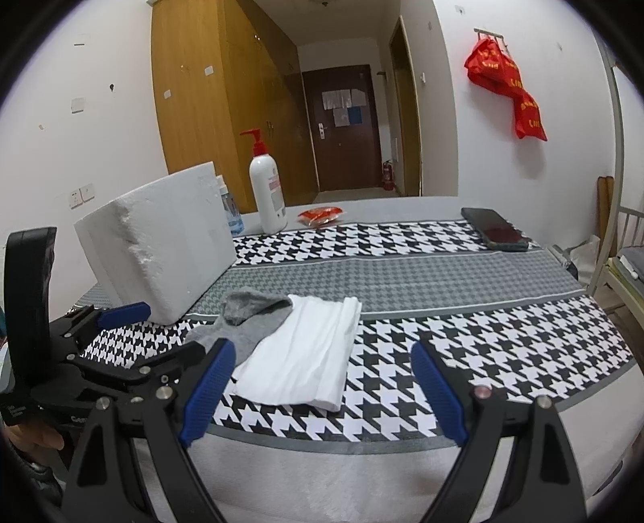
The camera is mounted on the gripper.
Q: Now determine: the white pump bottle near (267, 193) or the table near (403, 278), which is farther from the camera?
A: the white pump bottle
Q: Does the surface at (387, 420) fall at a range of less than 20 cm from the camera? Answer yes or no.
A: yes
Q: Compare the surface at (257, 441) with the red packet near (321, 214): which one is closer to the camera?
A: the surface at (257, 441)
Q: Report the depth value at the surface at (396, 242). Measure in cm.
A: 35.3 cm
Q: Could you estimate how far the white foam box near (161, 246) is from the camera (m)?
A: 0.230 m
